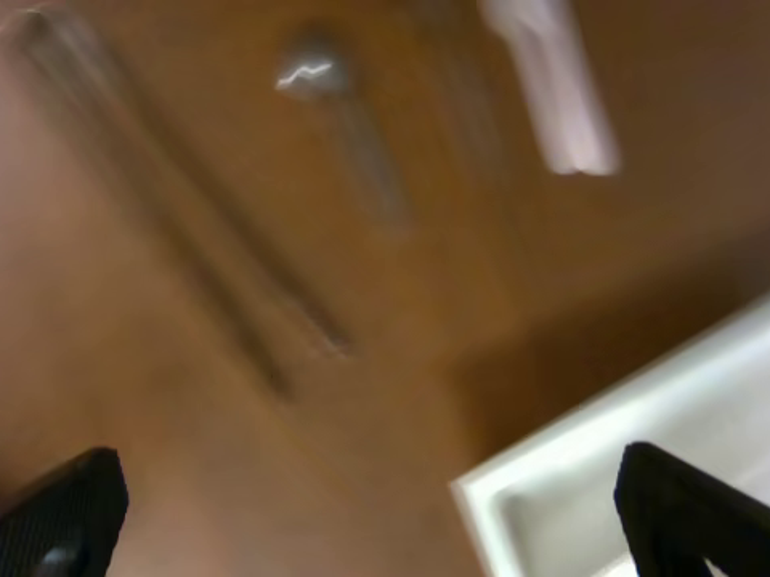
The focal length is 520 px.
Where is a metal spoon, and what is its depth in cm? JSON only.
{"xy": [315, 77], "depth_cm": 28.8}
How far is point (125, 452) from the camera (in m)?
0.265
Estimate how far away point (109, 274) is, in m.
0.262
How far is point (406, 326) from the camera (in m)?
0.304
